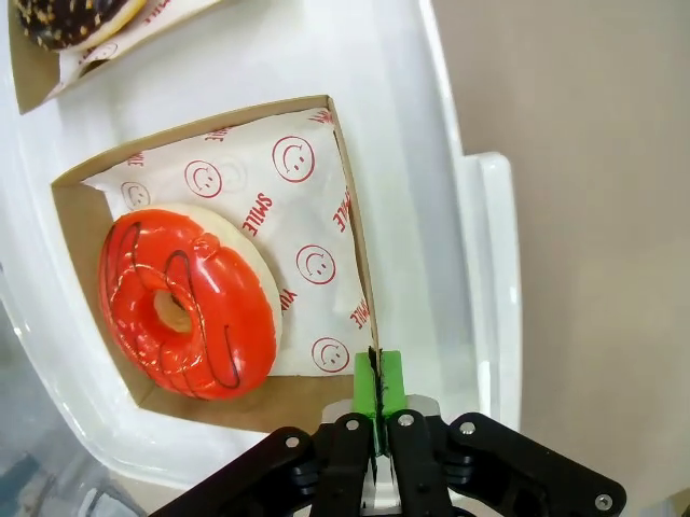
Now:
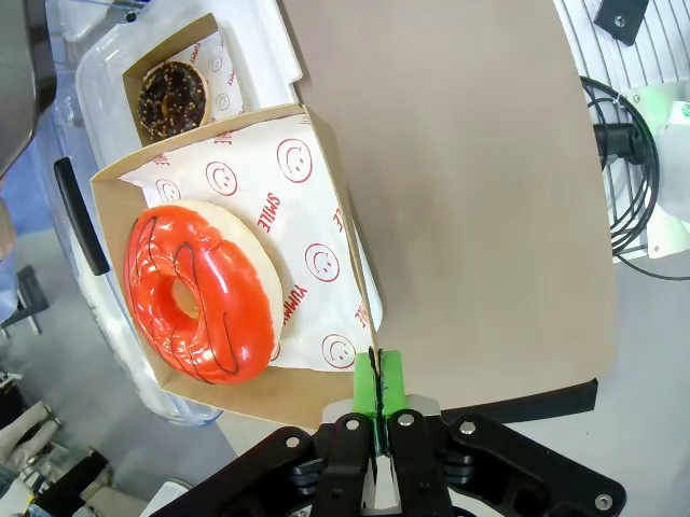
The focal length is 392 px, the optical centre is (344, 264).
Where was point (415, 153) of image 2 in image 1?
[643, 140]
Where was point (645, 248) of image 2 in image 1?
out of view
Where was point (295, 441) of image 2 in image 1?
on the gripper
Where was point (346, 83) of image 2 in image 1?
out of view
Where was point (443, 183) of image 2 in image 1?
[673, 210]
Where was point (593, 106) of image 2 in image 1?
out of view
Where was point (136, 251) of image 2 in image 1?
moved
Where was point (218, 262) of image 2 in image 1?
moved
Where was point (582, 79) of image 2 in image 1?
out of view
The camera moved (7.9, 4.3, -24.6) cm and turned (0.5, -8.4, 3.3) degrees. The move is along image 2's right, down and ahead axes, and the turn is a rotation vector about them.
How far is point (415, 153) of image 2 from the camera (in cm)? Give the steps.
Match in image 1: (643, 140)
Lens distortion: too large to triangulate
Depth ≈ 35.7 cm
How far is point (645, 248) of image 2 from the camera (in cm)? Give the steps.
Match in image 1: out of view, so can't triangulate
Depth ≈ 42.5 cm
